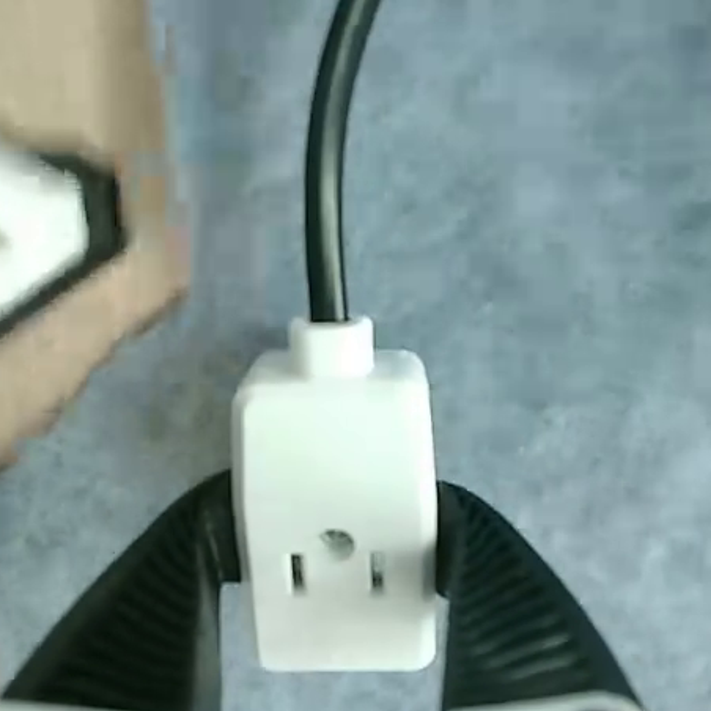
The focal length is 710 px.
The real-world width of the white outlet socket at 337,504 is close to 3.2 centimetres.
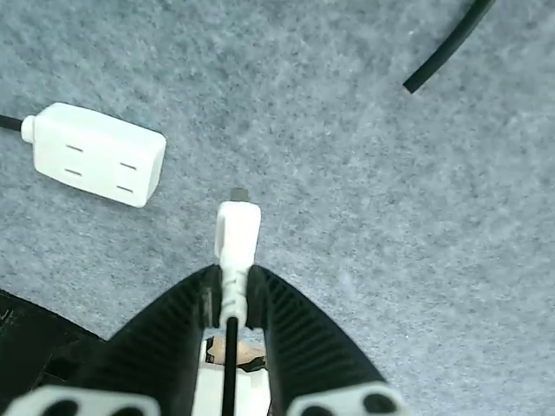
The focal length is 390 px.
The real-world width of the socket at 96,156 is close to 3.4 centimetres.
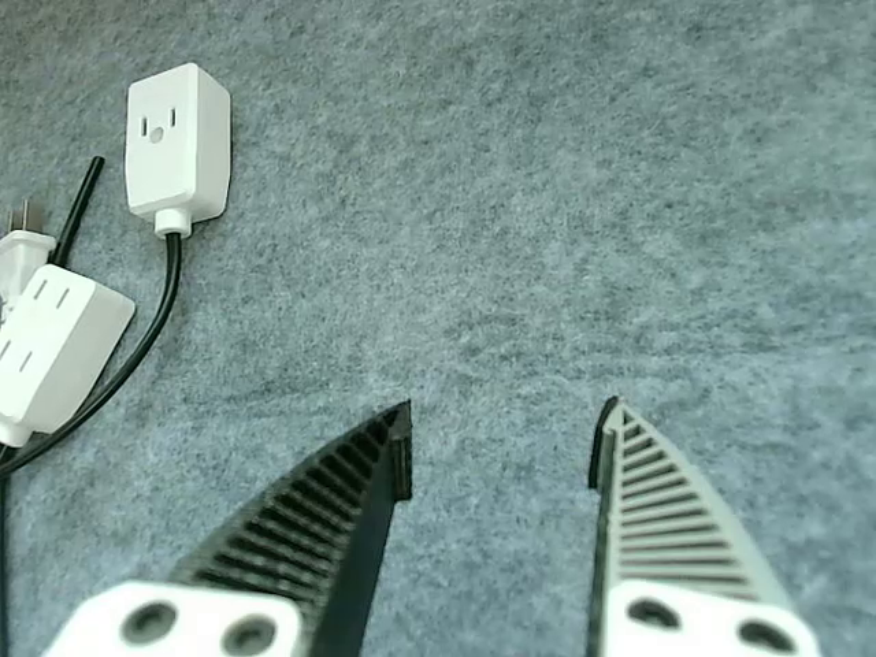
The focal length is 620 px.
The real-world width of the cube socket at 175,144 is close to 3.3 centimetres.
